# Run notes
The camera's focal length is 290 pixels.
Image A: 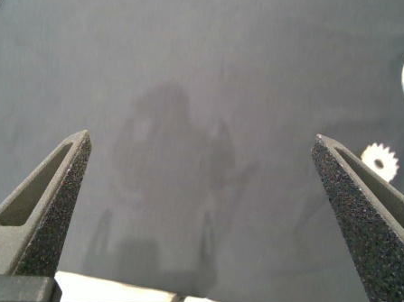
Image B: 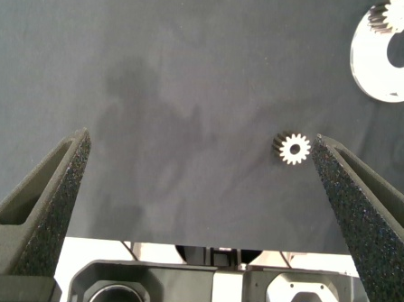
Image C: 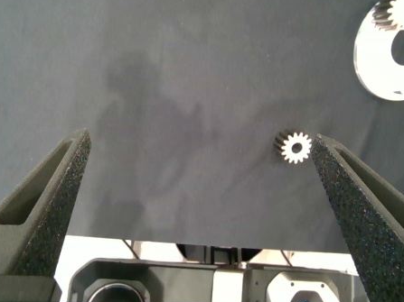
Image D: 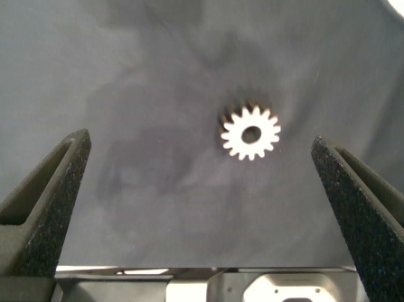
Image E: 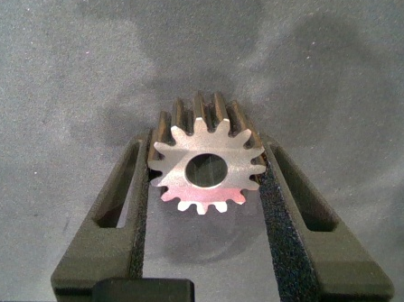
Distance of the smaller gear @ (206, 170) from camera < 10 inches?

yes

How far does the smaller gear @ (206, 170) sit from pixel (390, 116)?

3.2 inches

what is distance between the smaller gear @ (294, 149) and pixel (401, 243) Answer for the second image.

13.0 inches

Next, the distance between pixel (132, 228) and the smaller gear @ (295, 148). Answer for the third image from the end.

9.8 inches

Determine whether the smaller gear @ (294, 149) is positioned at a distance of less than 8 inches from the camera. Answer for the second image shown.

no

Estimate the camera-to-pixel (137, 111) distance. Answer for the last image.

4.7 inches

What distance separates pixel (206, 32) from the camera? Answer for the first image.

14.6 inches

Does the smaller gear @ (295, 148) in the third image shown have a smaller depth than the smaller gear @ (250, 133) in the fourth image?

no

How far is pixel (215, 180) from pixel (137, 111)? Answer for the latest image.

1.7 inches

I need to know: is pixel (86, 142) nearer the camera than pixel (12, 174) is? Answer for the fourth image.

yes

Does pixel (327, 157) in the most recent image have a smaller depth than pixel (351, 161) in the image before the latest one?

no

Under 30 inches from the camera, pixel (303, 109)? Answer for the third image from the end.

yes

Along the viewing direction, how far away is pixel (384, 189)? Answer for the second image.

3.9 inches

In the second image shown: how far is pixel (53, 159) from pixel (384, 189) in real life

4.4 inches

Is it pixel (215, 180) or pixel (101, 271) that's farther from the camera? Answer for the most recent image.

pixel (215, 180)

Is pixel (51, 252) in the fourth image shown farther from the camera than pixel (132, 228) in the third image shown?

no

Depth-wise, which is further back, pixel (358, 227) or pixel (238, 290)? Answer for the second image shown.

pixel (238, 290)

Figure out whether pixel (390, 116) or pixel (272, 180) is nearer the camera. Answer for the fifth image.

pixel (272, 180)

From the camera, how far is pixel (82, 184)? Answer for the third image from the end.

14.8 inches

